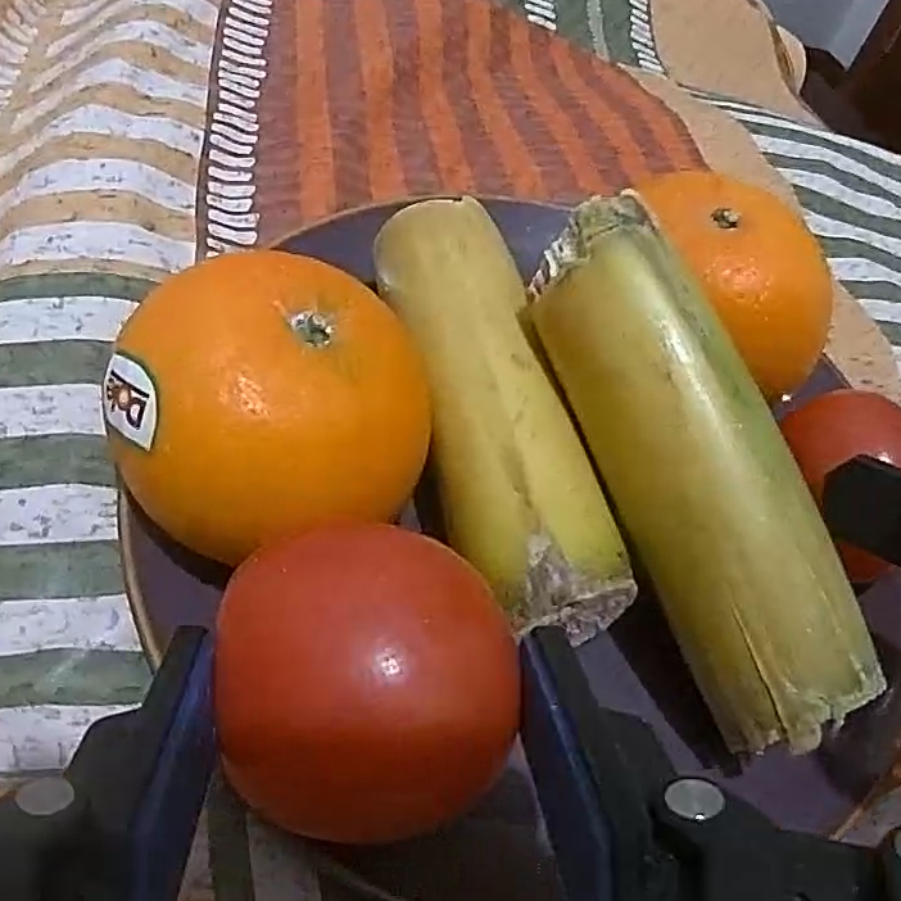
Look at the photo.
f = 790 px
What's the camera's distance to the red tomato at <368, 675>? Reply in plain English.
Roughly 9.9 centimetres.
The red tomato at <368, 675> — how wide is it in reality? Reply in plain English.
The red tomato at <368, 675>: about 4.2 centimetres.
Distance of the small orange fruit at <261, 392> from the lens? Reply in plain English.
Close to 12.7 centimetres.
